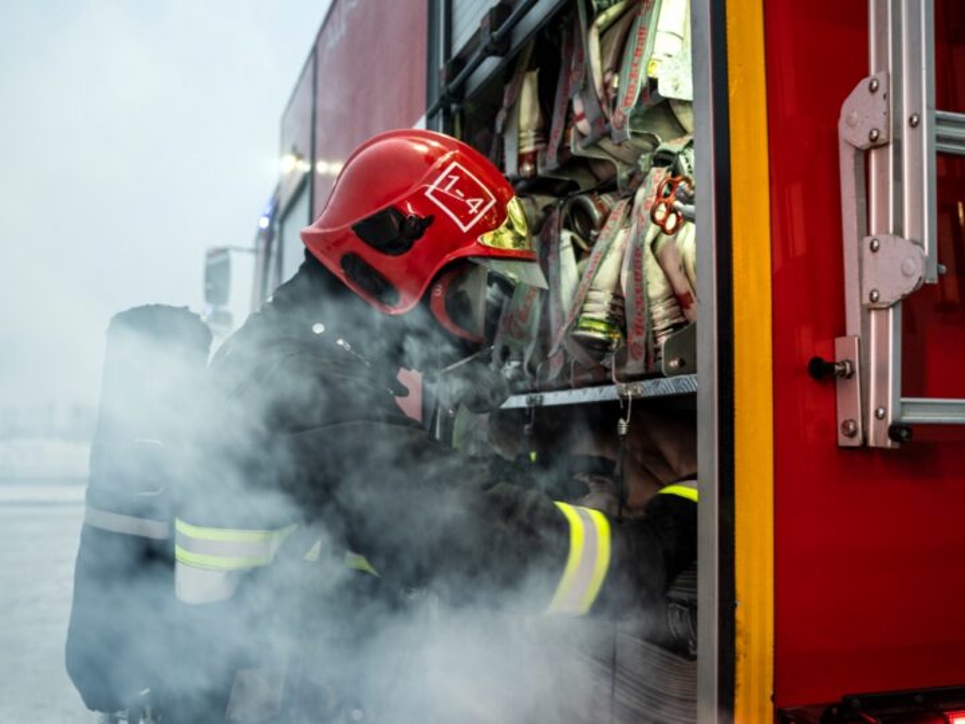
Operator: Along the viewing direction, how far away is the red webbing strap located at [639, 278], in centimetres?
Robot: 163.9 cm
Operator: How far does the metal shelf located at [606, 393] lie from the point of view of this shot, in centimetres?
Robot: 162.6 cm
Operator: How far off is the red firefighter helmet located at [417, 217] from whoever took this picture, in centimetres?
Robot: 157.8 cm
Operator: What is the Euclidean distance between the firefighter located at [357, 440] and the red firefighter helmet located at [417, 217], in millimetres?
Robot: 387 mm
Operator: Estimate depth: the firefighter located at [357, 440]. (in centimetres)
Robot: 133.6 cm
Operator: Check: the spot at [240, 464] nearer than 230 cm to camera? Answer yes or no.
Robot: Yes
